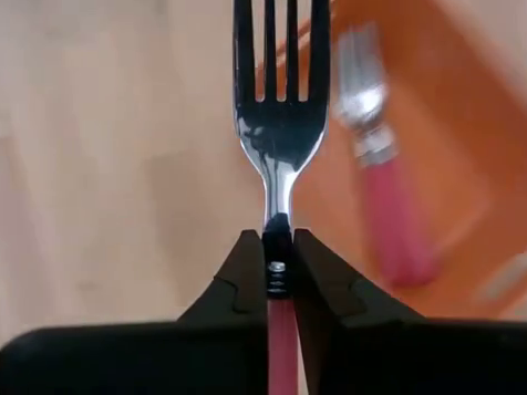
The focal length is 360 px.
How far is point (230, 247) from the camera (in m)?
0.28
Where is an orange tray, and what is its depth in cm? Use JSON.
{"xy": [499, 189], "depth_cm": 26.9}
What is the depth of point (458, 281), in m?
0.24
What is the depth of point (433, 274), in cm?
26.1
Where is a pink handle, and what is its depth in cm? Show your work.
Pixel: (409, 267)
Edges: (370, 232), (415, 217)
Size in the image = sqrt((415 - 370)**2 + (232 - 217)**2) = 47 px
Physical size ~ 3.5 cm
Depth = focal length * physical size / size in the image = 360 * 3.5 / 47 = 26.8 cm
